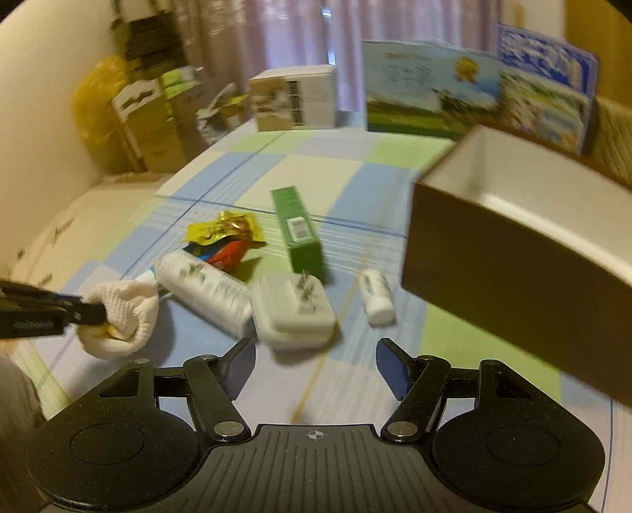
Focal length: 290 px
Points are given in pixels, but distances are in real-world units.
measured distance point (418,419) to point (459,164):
30.2 centimeters.
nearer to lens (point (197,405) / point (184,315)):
Point (197,405).
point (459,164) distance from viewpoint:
28.3 centimeters.
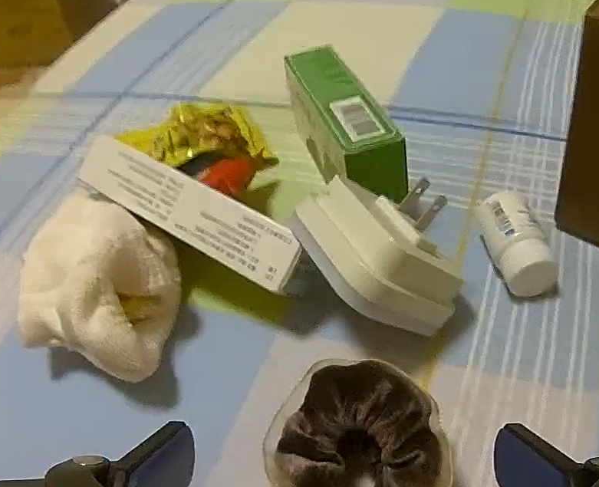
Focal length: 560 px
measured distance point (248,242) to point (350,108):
8.9 centimeters.
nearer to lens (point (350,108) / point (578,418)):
Point (578,418).
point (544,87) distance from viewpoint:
36.3 centimeters.
